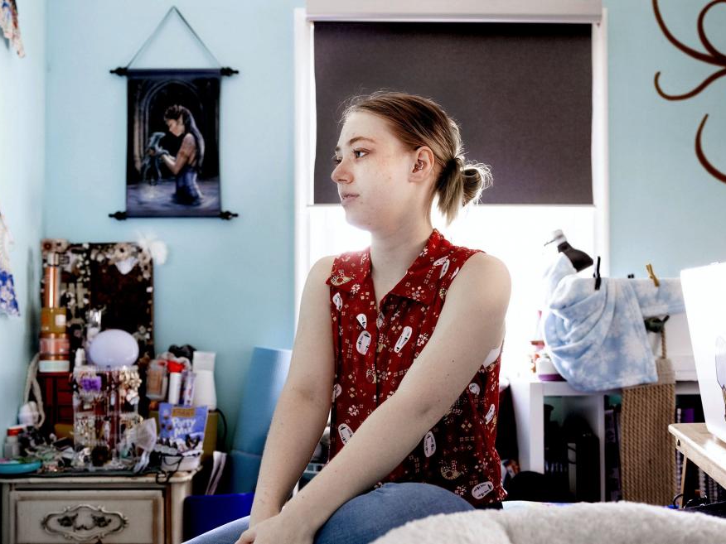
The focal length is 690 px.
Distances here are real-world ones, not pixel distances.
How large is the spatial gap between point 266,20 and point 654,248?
5.96 ft

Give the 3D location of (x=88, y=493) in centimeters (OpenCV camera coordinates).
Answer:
(-87, 70, 220)

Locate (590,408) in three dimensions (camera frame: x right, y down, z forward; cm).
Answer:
(82, 49, 246)

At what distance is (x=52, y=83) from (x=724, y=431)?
2.65m

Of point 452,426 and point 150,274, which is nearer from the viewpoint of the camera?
point 452,426

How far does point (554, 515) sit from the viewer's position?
441 mm

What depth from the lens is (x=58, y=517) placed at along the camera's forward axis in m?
2.20

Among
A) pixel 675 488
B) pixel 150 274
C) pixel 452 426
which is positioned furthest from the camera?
pixel 150 274

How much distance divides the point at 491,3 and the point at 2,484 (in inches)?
97.2

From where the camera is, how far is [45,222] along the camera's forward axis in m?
2.76

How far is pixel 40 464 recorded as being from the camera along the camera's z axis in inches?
89.3

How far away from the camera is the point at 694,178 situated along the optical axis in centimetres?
278

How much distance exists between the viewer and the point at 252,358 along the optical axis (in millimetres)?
2673

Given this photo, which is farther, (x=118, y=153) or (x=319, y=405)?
(x=118, y=153)

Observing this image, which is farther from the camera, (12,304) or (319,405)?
(12,304)

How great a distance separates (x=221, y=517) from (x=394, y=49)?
1.86m

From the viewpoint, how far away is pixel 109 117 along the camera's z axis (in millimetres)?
2792

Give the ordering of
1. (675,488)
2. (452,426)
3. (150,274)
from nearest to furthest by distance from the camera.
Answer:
(452,426) → (675,488) → (150,274)

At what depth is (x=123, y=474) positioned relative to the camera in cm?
221

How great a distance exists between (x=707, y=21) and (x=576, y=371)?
5.27 ft

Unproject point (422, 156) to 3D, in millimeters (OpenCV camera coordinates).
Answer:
(114, -224, 1328)

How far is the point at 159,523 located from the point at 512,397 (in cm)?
129

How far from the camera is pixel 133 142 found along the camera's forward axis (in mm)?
2764
